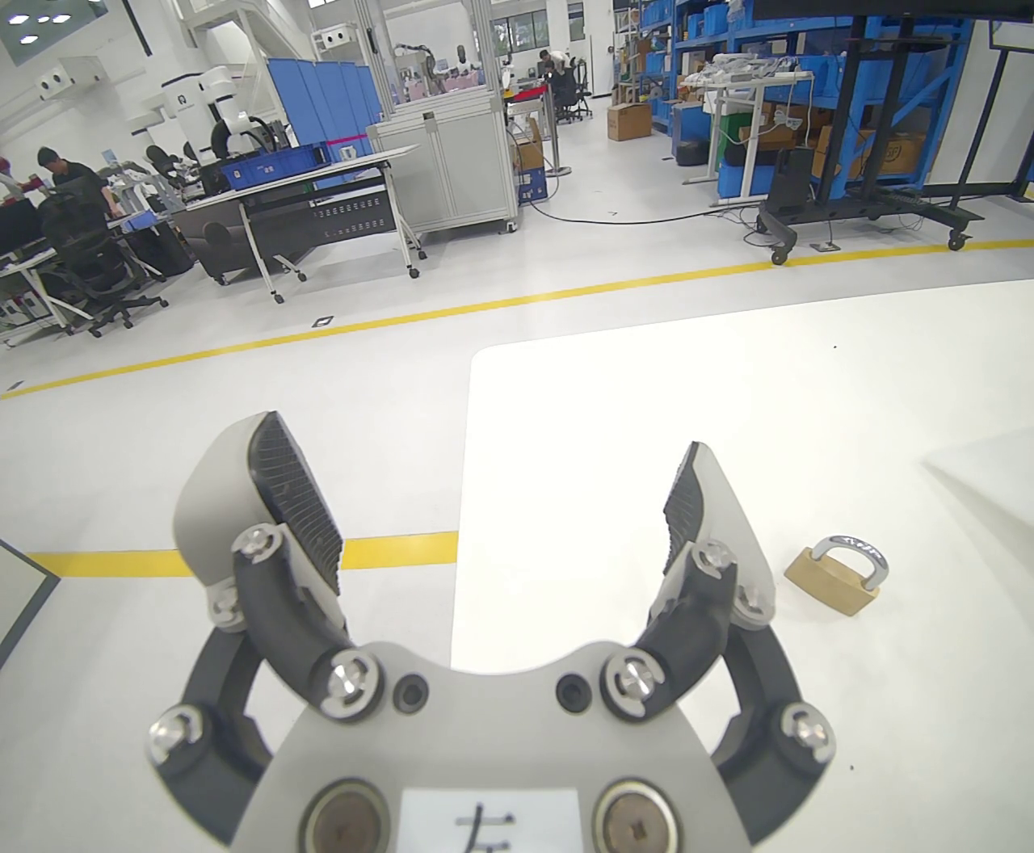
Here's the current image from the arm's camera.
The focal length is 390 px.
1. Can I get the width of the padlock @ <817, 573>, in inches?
That'd be about 1.8 inches.
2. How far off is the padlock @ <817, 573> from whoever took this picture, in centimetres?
That's 24.0 centimetres.
